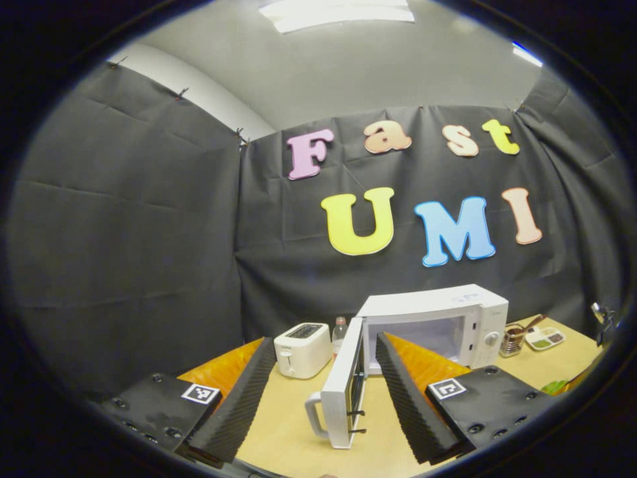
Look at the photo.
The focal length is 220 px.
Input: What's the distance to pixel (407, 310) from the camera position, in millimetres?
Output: about 527 mm
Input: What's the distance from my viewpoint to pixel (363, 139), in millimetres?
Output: about 1072 mm
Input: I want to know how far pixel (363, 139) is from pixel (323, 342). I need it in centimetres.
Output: about 116.3 cm
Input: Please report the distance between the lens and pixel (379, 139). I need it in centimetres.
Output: about 103.8 cm
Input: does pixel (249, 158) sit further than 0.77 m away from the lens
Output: yes
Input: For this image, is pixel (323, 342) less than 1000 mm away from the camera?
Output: yes
